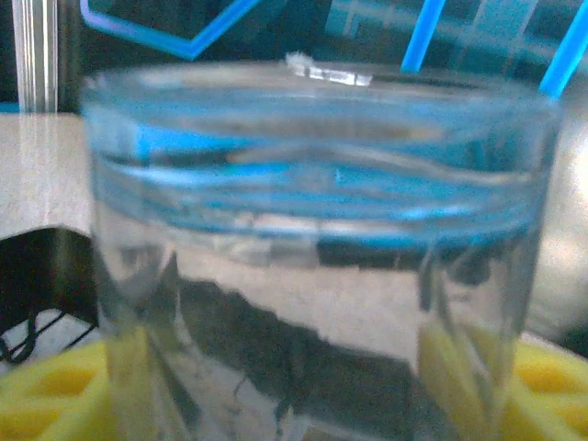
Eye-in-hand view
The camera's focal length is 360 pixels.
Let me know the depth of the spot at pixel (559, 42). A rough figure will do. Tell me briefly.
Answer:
I'd estimate 283 millimeters.
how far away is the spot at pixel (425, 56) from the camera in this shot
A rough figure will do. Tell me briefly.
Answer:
328 millimeters or so.
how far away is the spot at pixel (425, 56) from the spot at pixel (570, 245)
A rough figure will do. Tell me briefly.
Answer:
~211 millimeters
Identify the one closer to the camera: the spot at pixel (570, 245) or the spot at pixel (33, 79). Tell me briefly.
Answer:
That's the spot at pixel (570, 245).
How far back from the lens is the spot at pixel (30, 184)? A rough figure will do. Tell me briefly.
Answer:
Somewhere near 341 millimeters.
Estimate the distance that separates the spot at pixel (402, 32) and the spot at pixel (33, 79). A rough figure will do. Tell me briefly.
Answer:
Around 557 millimeters, point to point.
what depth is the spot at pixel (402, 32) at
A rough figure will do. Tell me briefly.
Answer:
Somewhere near 332 millimeters.
